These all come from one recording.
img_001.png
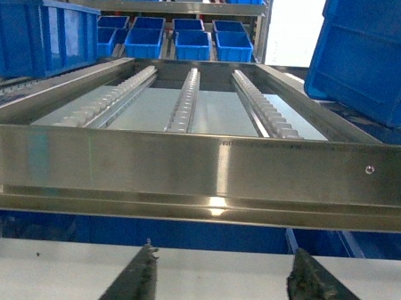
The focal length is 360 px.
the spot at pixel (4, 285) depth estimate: 384 millimeters.
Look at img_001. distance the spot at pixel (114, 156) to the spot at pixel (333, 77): 369 millimeters.
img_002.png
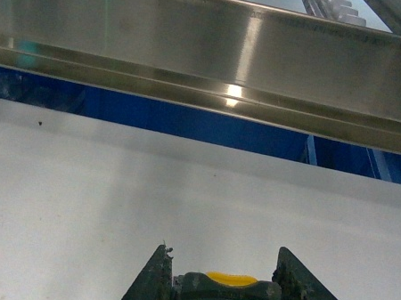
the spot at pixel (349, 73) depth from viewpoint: 287 millimeters.
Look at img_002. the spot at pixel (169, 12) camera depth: 282 millimeters.
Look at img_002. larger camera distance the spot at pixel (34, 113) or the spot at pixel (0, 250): The spot at pixel (34, 113).
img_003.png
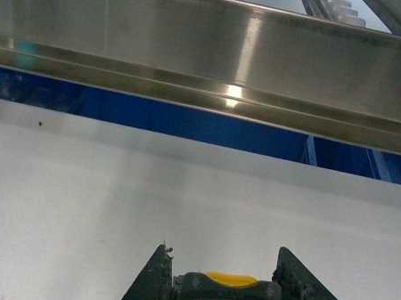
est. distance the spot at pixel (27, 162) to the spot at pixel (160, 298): 330 millimeters.
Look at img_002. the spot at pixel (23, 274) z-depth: 278 millimeters.
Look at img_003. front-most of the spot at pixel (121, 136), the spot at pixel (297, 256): The spot at pixel (297, 256).
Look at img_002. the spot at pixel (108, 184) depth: 355 millimeters.
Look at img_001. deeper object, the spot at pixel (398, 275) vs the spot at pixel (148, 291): The spot at pixel (398, 275).
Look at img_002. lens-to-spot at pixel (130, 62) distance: 317 millimeters.
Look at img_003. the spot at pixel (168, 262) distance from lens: 84 millimeters.
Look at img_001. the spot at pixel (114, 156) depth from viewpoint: 359 millimeters.
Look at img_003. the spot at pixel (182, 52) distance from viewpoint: 301 millimeters.
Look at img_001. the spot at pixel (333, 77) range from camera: 556 millimeters.
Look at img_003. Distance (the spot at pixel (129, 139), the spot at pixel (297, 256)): 217 millimeters.
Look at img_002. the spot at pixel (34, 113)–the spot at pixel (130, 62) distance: 163 millimeters.
